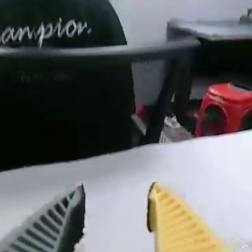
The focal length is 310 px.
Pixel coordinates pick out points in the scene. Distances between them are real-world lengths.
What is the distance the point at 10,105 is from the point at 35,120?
0.06m

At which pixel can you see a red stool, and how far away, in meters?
[230, 106], 1.464 meters

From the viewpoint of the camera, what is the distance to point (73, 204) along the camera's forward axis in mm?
109

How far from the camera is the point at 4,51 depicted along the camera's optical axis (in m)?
0.43

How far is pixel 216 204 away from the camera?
42.5 centimetres

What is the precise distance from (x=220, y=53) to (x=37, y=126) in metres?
1.40

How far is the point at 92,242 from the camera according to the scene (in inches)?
14.25

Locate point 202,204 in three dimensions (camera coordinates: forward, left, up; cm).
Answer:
(42.3, -10.2, -10.6)

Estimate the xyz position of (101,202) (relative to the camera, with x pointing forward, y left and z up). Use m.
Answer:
(0.421, 0.034, -0.104)

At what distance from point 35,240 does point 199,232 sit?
1.96 inches

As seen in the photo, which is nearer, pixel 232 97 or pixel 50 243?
pixel 50 243

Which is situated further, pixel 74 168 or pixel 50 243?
pixel 74 168

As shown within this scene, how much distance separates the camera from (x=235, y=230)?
0.39 meters

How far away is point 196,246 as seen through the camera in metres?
0.09

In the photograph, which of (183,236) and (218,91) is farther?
(218,91)

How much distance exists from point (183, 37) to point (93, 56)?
141.6 centimetres

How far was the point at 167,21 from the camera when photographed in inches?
71.80

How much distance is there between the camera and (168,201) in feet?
0.37
